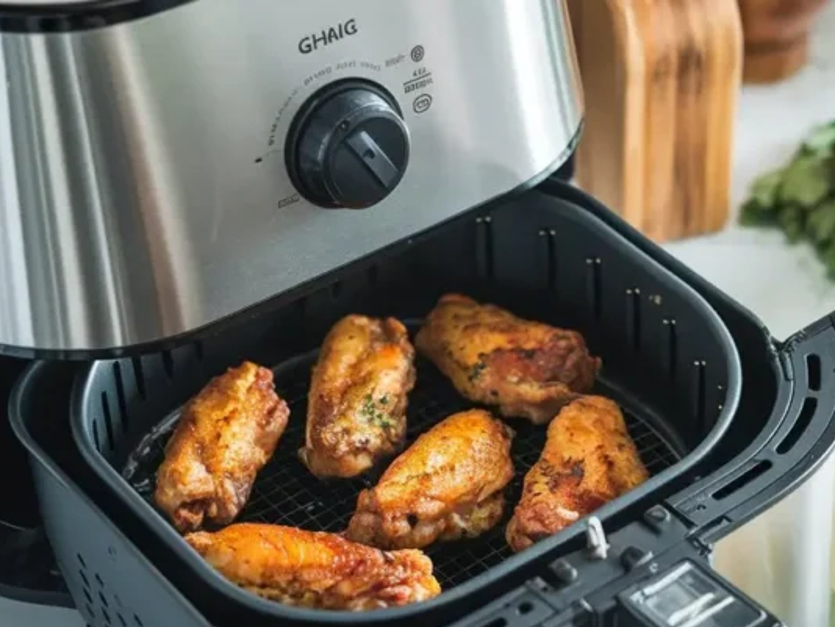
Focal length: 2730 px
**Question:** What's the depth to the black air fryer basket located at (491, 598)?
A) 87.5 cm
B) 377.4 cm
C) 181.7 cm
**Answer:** A) 87.5 cm

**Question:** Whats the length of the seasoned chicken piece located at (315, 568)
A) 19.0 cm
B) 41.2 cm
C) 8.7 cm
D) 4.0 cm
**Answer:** C) 8.7 cm

